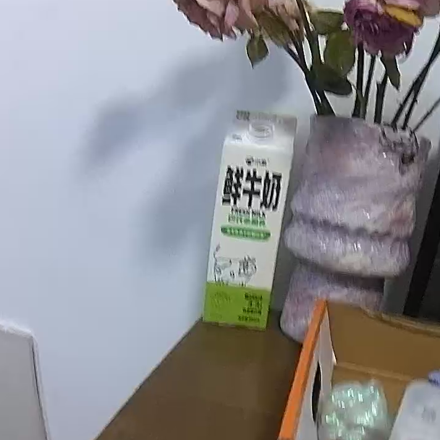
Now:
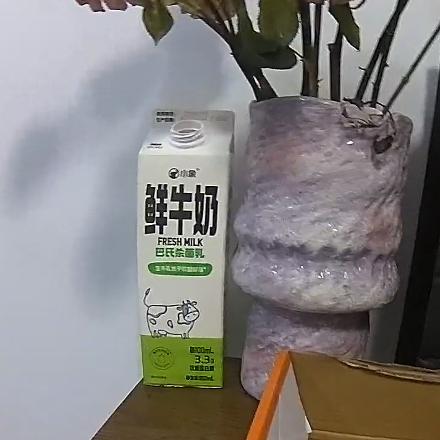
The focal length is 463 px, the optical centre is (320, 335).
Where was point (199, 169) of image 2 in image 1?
[268, 160]
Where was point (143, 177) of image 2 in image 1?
[225, 161]
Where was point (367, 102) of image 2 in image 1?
[399, 127]
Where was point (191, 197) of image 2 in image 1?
[261, 180]
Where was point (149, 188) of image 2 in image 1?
[229, 170]
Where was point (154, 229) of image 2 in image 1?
[229, 201]
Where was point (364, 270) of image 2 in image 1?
[385, 248]
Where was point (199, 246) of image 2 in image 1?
[263, 217]
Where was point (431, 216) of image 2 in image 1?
[438, 213]
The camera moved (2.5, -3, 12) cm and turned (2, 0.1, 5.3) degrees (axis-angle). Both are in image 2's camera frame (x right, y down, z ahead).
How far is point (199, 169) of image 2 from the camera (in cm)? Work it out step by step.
Match in image 1: (268, 160)
Lens distortion: too large to triangulate
Depth ~ 32.7 cm
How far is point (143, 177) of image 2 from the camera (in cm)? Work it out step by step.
Match in image 1: (225, 161)
Lens distortion: too large to triangulate
Depth ~ 32.3 cm
